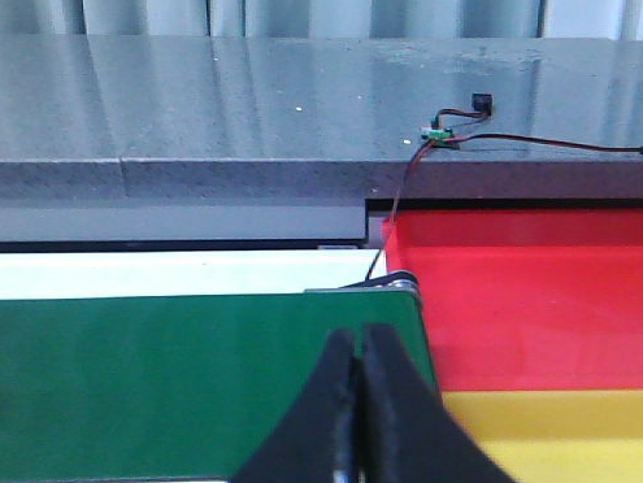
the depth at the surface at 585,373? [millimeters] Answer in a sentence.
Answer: The camera sees the surface at 585,373 at a depth of 452 mm.
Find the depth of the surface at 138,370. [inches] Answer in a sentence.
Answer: Relative to the camera, the surface at 138,370 sits at a depth of 14.4 in.
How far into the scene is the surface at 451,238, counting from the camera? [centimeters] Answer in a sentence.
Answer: The surface at 451,238 sits 61.5 cm from the camera.
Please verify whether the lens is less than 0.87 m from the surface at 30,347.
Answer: yep
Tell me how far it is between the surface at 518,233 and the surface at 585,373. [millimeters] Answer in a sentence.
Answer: From the surface at 518,233 to the surface at 585,373 it is 187 mm.
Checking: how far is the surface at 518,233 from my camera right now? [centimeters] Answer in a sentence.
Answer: From the lens, the surface at 518,233 is about 60.9 cm away.
